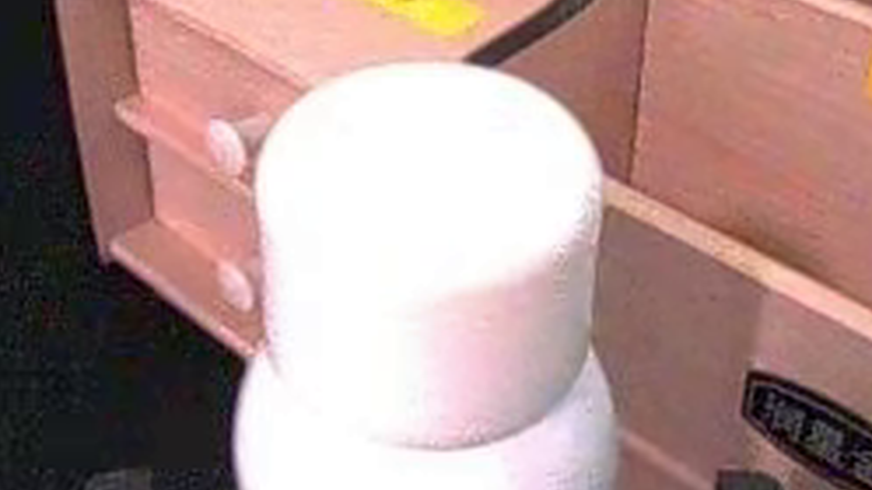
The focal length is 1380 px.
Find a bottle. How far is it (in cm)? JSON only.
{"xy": [428, 435], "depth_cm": 13.6}
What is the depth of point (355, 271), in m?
0.127
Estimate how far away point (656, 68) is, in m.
0.280
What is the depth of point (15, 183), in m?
0.381
